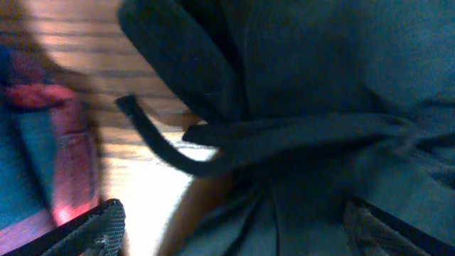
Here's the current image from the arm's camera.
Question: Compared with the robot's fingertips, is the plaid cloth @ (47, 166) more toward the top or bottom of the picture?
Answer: The plaid cloth @ (47, 166) is closer to the top edge than the robot's fingertips.

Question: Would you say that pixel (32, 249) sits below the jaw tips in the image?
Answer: Yes.

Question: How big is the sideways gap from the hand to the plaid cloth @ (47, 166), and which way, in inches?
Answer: Estimate: 3.1 inches to the left.

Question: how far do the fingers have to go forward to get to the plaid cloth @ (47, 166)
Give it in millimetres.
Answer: Roughly 11 millimetres.

